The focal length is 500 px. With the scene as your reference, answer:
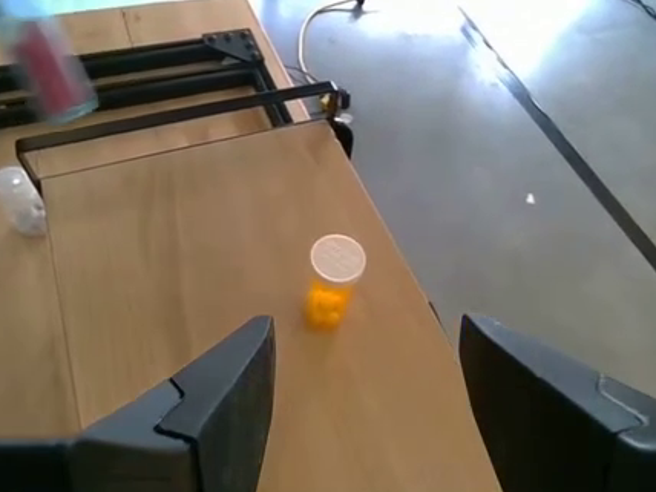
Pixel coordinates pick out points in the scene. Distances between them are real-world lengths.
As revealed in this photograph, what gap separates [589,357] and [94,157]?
138.2 cm

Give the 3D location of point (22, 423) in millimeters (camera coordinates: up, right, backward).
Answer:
(-132, -227, -364)

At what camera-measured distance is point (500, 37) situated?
2164 millimetres

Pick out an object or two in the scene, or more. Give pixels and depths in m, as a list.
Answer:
- orange bottle (331, 279): 0.227 m

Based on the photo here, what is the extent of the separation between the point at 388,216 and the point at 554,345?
1.998ft

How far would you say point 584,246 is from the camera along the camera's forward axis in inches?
63.14

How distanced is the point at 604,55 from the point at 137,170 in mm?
2438

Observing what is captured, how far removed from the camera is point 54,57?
207 mm

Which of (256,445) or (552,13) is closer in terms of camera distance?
(256,445)

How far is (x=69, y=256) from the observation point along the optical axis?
284mm

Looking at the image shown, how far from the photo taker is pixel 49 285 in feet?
1.39

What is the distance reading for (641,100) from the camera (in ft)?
6.71

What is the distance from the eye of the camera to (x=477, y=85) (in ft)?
6.45

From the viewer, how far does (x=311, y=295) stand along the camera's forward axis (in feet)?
0.84

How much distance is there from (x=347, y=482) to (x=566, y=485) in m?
0.19

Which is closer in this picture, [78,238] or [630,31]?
[78,238]

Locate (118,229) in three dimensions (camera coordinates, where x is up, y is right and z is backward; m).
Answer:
(0.010, -0.125, -0.297)

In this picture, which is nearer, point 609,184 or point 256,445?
point 256,445
